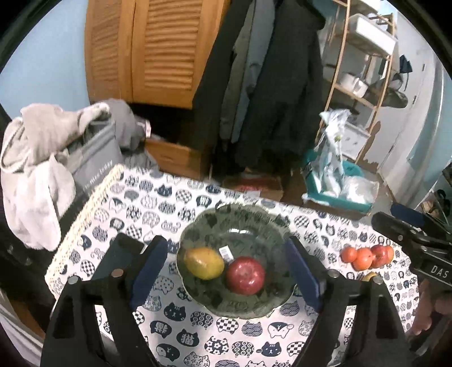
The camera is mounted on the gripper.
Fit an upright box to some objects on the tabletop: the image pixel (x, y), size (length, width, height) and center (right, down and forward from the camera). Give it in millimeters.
- orange tomato: [349, 254]; [44, 34, 33]; [318, 184, 339] mm

